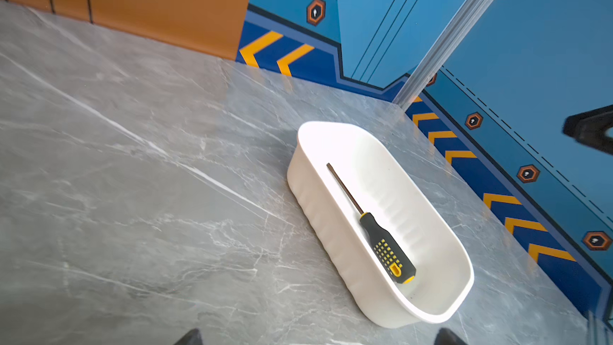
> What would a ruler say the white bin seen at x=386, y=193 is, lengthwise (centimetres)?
24.1 cm
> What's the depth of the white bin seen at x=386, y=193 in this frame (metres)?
0.366 m
